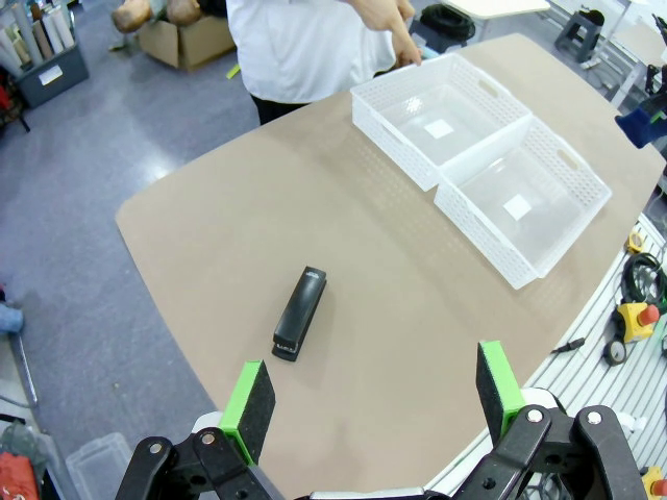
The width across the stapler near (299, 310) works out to 1.3 inches.
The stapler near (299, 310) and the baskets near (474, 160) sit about 14.9 inches from each other.
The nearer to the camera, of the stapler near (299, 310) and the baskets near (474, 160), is the stapler.
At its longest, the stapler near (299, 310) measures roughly 4.7 inches.
